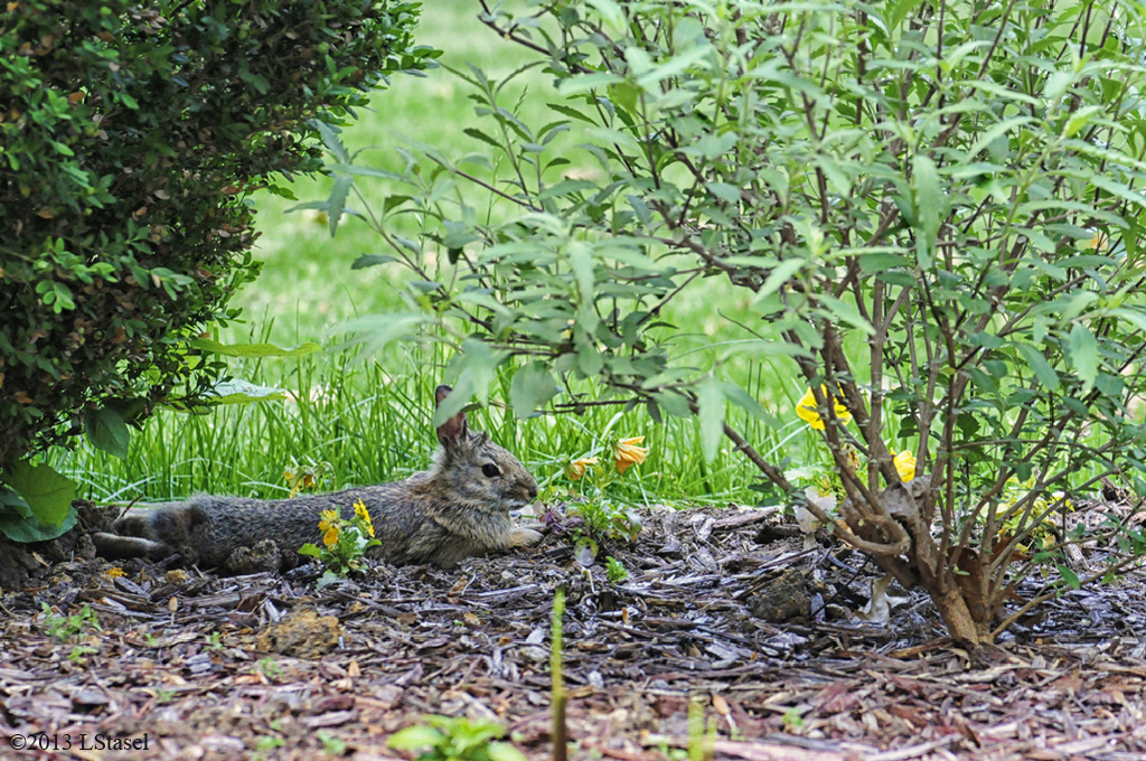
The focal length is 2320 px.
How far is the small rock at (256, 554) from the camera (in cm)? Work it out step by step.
Edges: (224, 562), (282, 557)
Physical size ~ 18.2 cm
Size in the image = sqrt((282 - 224)**2 + (562 - 557)**2) = 58 px
Distance from the camera = focal length * physical size / size in the image = 2320 * 18.2 / 58 = 728.0 cm
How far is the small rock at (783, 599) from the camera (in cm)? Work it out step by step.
Edges: (748, 598), (810, 598)
Physical size ~ 17.5 cm
Size in the image = 810 - 748 = 62 px
Distance from the camera = focal length * physical size / size in the image = 2320 * 17.5 / 62 = 654.8 cm
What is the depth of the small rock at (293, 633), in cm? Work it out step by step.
Edges: (260, 634), (336, 645)
Physical size ~ 19.9 cm
Size in the image = sqrt((336 - 260)**2 + (645 - 634)**2) = 77 px
Distance from the camera = focal length * physical size / size in the image = 2320 * 19.9 / 77 = 599.6 cm
